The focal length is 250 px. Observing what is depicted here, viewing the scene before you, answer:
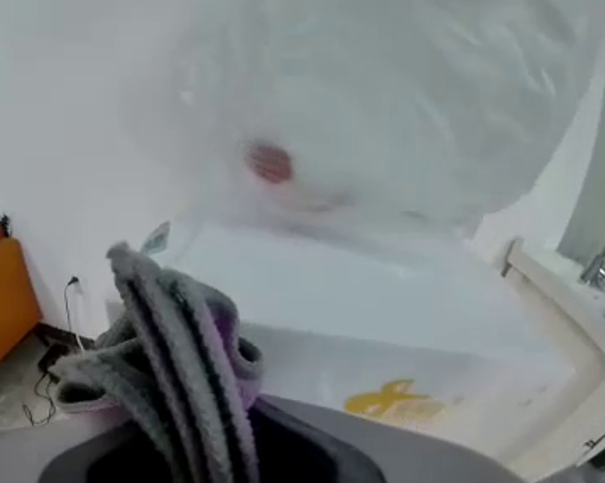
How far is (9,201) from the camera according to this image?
0.462m

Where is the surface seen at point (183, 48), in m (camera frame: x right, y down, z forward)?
(-0.222, -0.421, 0.436)

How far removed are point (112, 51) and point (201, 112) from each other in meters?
0.265

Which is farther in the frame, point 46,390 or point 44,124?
point 46,390

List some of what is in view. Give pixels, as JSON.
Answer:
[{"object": "cloth", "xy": [186, 370]}, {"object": "bottle", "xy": [413, 53]}]

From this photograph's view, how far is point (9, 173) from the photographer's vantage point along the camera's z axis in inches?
17.07

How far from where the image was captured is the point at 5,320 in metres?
0.449

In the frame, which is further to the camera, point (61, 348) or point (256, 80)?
point (61, 348)

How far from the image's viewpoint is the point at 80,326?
65.9 centimetres

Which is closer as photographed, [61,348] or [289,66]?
[289,66]

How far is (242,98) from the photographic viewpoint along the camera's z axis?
0.494 m

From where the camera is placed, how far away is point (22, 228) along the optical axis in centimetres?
50.1

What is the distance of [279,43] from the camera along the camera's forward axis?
45.9 cm

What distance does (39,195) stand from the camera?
482mm

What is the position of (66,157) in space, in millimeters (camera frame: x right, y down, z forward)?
(-589, -241, 468)

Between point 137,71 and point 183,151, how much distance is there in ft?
0.702

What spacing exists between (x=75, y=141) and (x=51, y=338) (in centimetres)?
82.3

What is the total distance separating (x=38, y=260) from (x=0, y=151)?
0.386 meters
